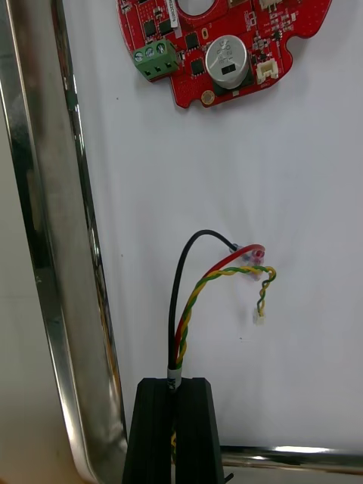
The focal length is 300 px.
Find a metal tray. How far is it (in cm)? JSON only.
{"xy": [45, 227], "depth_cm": 13.5}
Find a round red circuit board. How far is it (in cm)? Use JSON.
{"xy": [218, 45], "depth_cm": 11.1}
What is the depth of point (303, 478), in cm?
17.0
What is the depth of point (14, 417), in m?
0.212
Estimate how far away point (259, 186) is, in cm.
14.5
